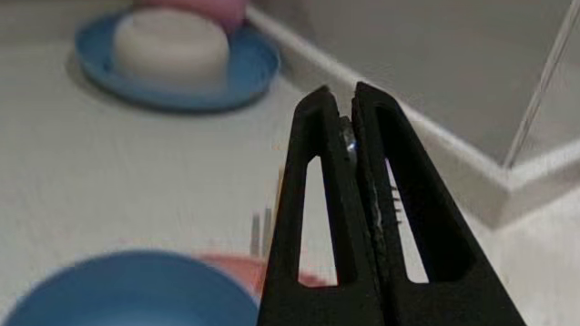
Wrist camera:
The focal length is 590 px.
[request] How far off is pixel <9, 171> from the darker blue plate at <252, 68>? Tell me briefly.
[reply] That's roughly 10.5 inches.
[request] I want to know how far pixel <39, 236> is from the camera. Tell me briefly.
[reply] The camera is 14.8 inches from pixel <39, 236>.
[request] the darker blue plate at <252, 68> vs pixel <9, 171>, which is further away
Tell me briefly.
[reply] The darker blue plate at <252, 68> sits farther back.
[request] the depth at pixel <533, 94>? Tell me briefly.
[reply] Roughly 17.0 inches from the viewpoint.
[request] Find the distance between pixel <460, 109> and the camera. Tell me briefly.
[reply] The camera is 19.0 inches from pixel <460, 109>.
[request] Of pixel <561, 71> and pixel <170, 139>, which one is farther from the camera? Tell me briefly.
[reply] Pixel <170, 139> is the more distant one.
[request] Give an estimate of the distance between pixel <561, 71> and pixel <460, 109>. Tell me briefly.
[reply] Straight line: 3.3 inches.
